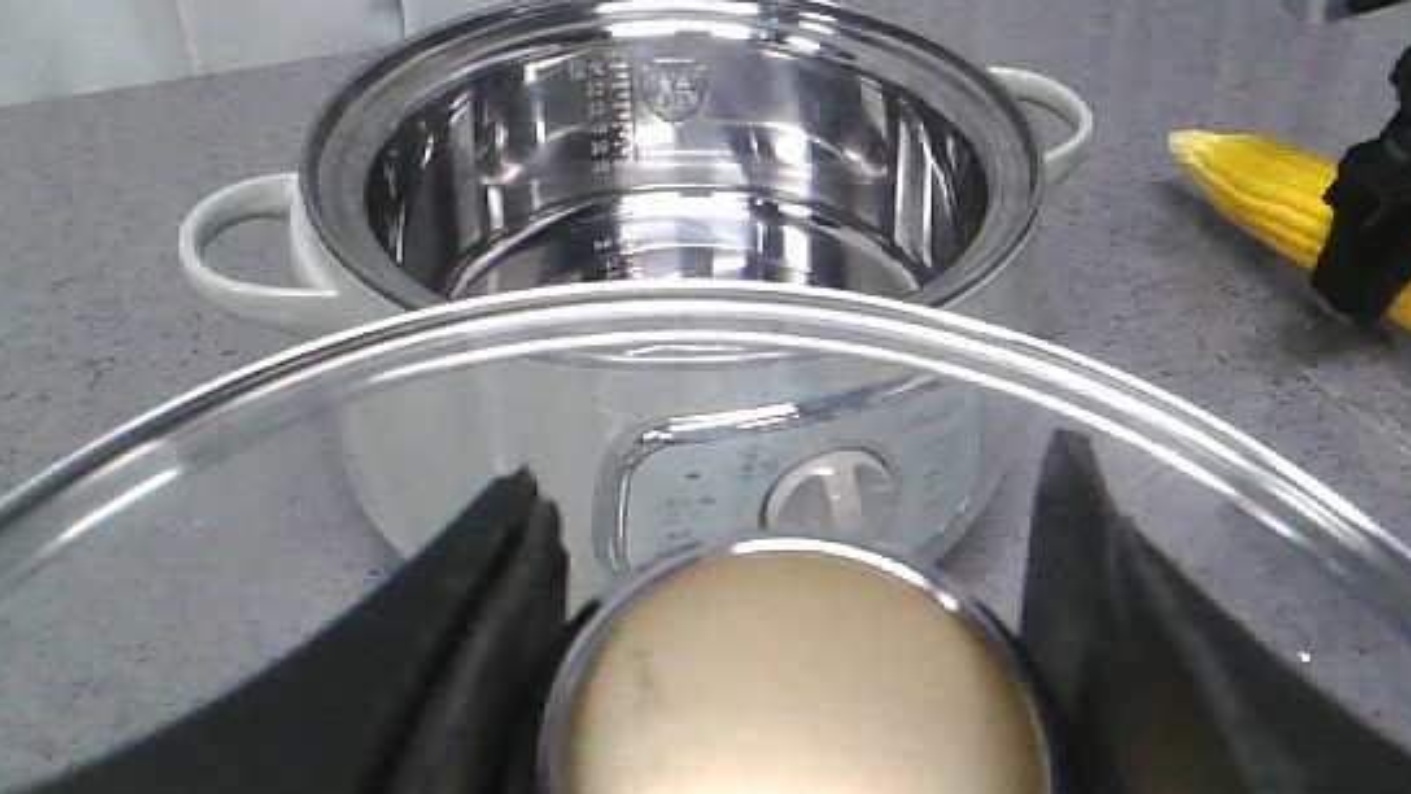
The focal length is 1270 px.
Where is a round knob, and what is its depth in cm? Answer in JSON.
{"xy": [833, 494], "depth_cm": 32.6}
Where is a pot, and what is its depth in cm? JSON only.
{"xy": [621, 136], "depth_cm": 51.0}
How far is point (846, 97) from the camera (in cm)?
49.6
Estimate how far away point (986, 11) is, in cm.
84.3
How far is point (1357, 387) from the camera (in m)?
0.535
